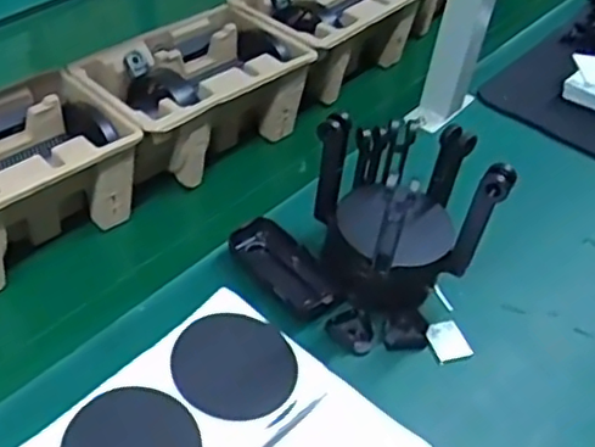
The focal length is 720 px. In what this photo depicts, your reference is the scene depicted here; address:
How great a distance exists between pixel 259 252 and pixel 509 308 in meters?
0.226

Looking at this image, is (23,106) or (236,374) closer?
(236,374)

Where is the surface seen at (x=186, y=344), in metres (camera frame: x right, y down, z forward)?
(-0.086, 0.092, 0.554)

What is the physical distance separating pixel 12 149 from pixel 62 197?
0.213 ft

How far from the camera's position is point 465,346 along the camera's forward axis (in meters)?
0.625

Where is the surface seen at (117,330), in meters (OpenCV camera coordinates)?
(-0.158, 0.094, 0.624)

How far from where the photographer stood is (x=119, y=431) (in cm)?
50.0

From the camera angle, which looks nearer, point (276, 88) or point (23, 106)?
point (23, 106)

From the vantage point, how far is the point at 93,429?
1.634ft

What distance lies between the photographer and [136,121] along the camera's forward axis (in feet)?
2.103

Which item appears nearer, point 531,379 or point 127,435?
point 127,435

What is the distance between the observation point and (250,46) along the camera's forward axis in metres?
0.792

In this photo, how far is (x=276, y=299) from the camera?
0.625m

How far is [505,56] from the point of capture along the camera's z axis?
1.024m

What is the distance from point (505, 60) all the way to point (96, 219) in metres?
0.621

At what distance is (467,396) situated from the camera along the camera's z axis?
597mm

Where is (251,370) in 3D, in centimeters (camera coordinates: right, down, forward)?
(-3.7, 11.3, 56.0)

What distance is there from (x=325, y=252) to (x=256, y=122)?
0.709ft

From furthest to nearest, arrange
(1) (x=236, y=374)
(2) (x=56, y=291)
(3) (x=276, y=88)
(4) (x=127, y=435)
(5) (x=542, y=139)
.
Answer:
(5) (x=542, y=139)
(3) (x=276, y=88)
(2) (x=56, y=291)
(1) (x=236, y=374)
(4) (x=127, y=435)

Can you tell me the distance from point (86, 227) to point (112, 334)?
0.124 metres

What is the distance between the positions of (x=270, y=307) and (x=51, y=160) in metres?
0.224

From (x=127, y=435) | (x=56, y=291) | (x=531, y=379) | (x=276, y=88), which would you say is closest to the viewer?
(x=127, y=435)

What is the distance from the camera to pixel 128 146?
2.085 ft
